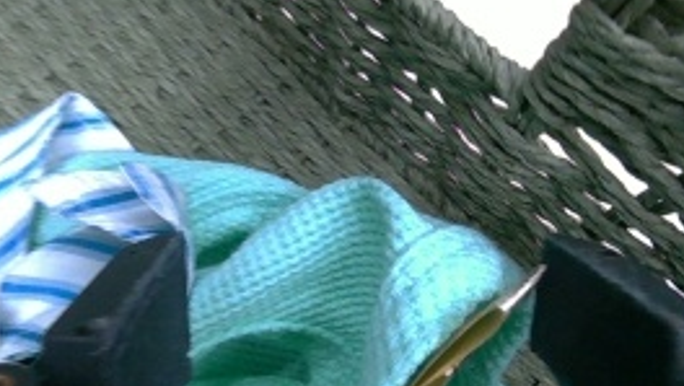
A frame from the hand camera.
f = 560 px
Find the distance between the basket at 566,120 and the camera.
It's roughly 11.2cm from the lens.

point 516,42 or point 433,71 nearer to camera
point 433,71

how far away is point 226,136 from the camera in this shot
The depth is 17.9cm.

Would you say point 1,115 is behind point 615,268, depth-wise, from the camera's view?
yes

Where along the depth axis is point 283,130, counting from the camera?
Roughly 18.1cm.

